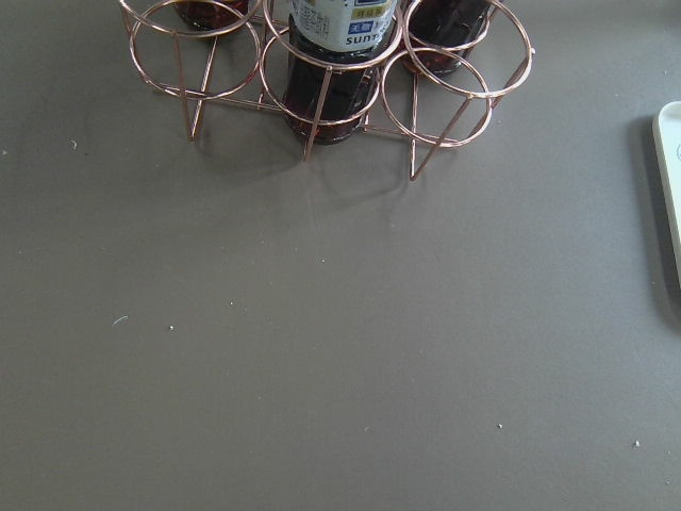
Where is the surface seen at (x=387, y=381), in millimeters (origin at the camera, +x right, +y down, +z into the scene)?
(34, 88, 355)

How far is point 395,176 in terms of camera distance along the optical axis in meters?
0.408

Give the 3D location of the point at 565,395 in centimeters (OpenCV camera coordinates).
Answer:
(17.1, 10.5, 37.8)

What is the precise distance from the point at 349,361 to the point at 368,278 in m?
0.064

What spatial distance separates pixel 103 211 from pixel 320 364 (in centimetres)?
18.9

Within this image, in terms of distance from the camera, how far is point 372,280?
376 mm

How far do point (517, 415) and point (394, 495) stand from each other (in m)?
0.109

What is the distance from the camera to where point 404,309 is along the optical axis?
37.4 centimetres

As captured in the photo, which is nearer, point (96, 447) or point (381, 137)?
point (96, 447)

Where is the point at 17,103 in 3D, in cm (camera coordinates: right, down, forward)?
(-23.9, -11.4, 36.4)

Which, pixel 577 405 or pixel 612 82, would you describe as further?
pixel 612 82

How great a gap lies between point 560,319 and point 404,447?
164 mm

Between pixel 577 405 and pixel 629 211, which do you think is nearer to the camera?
pixel 577 405

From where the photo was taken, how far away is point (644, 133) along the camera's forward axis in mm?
475

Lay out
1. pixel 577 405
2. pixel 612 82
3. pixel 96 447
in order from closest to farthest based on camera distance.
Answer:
pixel 96 447
pixel 577 405
pixel 612 82

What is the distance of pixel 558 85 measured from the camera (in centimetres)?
47.2

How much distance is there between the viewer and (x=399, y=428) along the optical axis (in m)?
0.346

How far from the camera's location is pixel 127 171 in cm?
36.4

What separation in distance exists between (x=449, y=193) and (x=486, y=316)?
0.347 feet

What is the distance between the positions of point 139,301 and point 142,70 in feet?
0.584

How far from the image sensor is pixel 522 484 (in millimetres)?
351

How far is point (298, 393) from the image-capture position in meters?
0.340

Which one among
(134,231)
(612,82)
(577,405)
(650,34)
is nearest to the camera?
(134,231)
